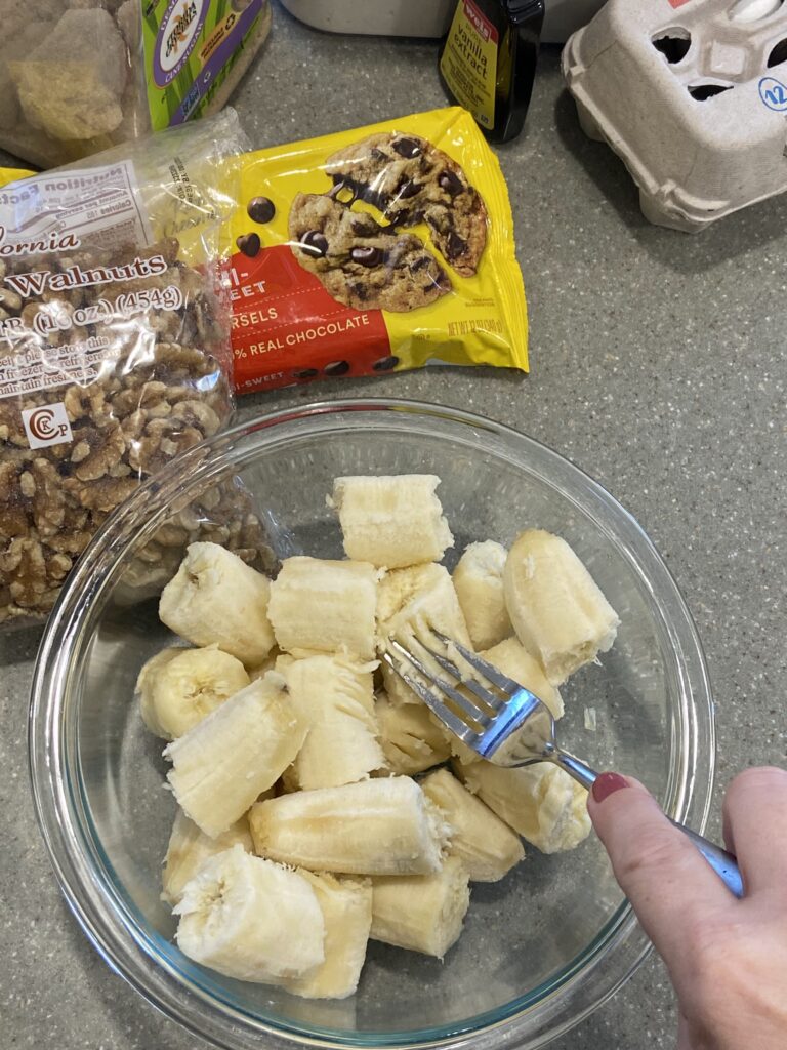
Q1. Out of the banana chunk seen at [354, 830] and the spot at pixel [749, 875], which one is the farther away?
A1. the banana chunk seen at [354, 830]

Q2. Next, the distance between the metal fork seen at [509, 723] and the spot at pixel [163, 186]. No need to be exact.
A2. 27 centimeters

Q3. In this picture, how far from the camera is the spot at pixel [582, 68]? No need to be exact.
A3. 65 centimeters

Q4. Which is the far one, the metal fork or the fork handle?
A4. the metal fork

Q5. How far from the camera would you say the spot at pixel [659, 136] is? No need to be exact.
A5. 63 centimeters

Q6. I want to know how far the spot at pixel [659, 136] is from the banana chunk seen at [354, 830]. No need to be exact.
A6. 34 centimeters

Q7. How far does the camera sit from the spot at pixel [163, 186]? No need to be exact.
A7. 59 centimeters

